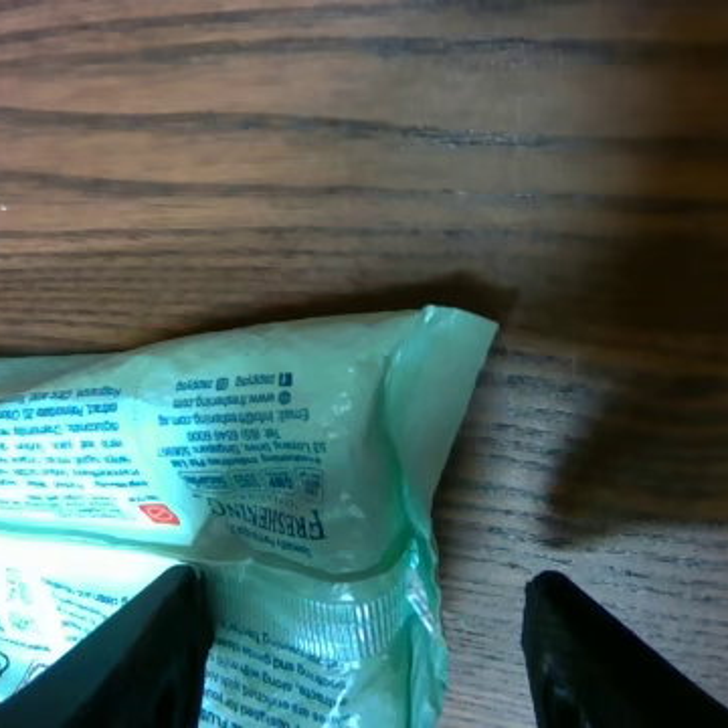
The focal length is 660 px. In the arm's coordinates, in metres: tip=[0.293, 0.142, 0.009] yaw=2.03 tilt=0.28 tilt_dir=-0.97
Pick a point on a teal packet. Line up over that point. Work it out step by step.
Teal packet: at (231, 453)
Where the gripper would land: (370, 602)
Offset right in the image ≈ -0.019 m
Offset up in the image ≈ 0.023 m
Image right, in the arm's axes = (cos(yaw), sin(yaw)) = (cos(2.03), sin(2.03)) = (-0.443, 0.896)
Image up, in the arm's axes = (-sin(yaw), cos(yaw)) = (-0.896, -0.443)
Move = offset right × image right + offset up × image up = -0.019 × (-0.443, 0.896) + 0.023 × (-0.896, -0.443) = (-0.012, -0.027) m
Goal = tip + move = (0.293, 0.142) + (-0.012, -0.027) = (0.281, 0.115) m
Distance to move = √((-0.012)² + (-0.027)²) = 0.030 m
Lined up to begin with (within 0.02 m)? 0.030 ≥ 0.02, so no
